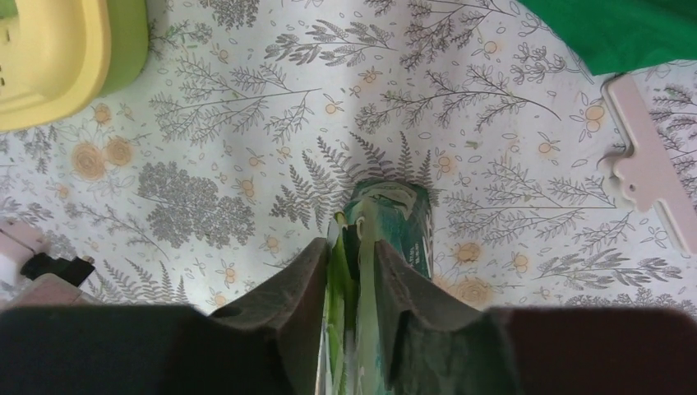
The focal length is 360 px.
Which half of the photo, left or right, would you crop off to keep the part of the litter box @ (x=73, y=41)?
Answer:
Right.
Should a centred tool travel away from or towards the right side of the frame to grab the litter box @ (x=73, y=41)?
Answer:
Away from.
